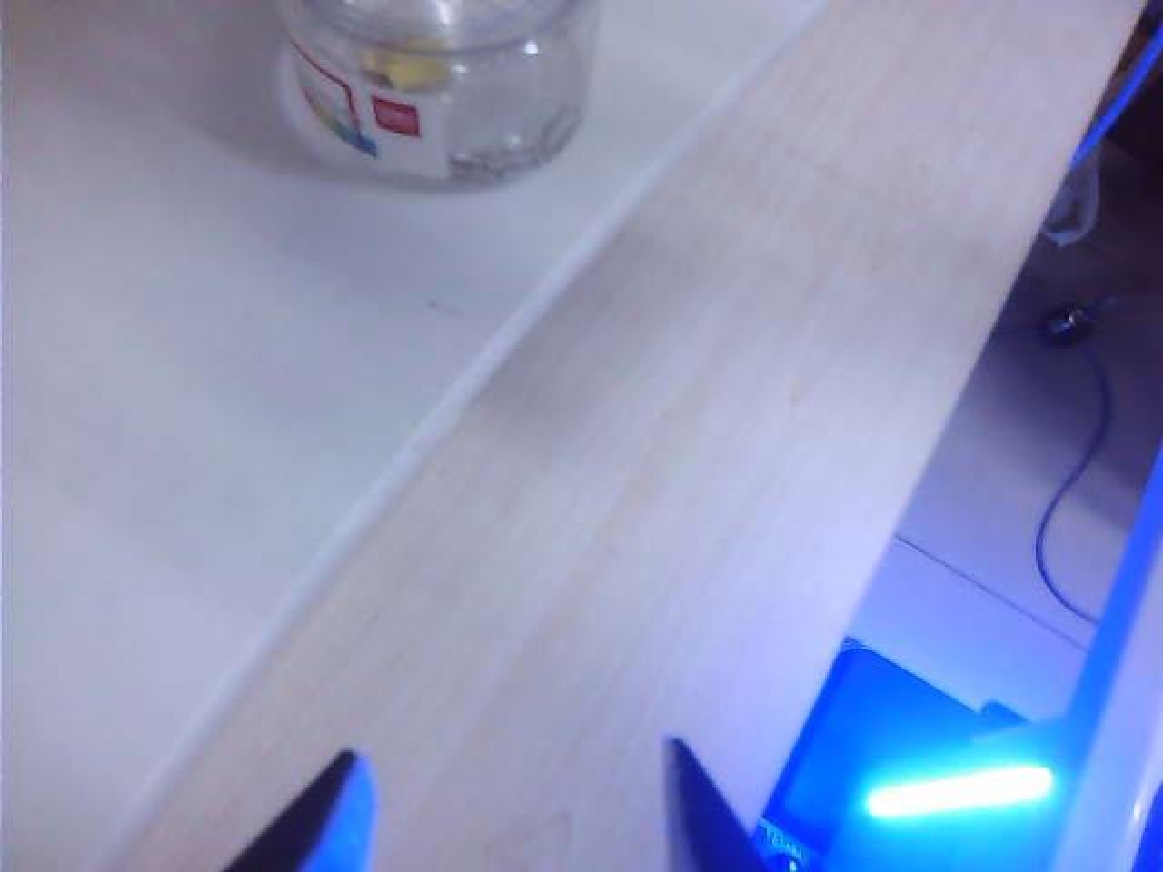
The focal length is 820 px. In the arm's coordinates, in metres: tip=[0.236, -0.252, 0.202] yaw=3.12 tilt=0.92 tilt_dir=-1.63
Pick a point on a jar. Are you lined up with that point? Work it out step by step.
Jar: pixel (438, 82)
Where the gripper would land if lowered vertically: (527, 788)
Offset right in the image ~ -0.037 m
Offset up in the image ~ 0.192 m
Image right, in the arm's axes = (cos(yaw), sin(yaw)) = (cos(3.12), sin(3.12)) = (-1.000, 0.022)
Image up, in the arm's axes = (-sin(yaw), cos(yaw)) = (-0.022, -1.000)
Move = offset right * image right + offset up * image up = -0.037 * (-1.000, 0.022) + 0.192 * (-0.022, -1.000) = (0.033, -0.193) m
Target = tip + move = (0.236, -0.252) + (0.033, -0.193) = (0.269, -0.445) m
Length of the move = sqrt(0.033**2 + (-0.193)**2) = 0.196 m
Lined up (within 0.02 m)? 0.196 >= 0.02, so no
